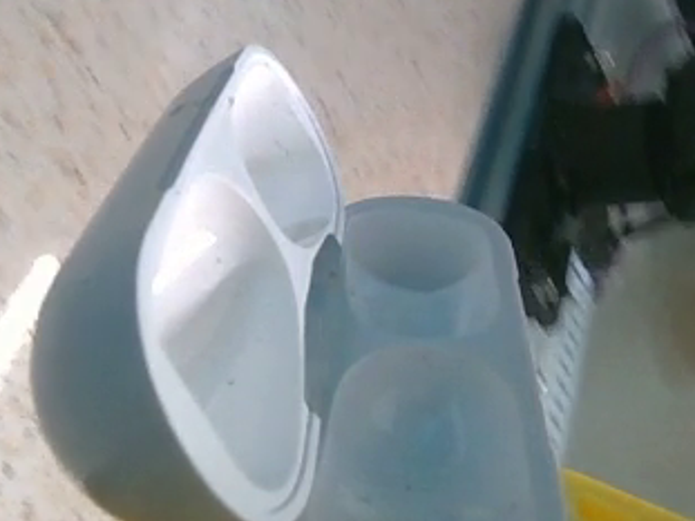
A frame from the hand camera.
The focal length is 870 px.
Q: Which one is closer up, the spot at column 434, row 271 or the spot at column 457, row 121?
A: the spot at column 434, row 271
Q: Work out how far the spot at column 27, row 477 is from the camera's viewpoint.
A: about 9.2 in
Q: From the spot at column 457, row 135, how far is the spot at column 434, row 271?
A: about 13.2 in
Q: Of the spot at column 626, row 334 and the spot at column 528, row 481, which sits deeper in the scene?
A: the spot at column 626, row 334
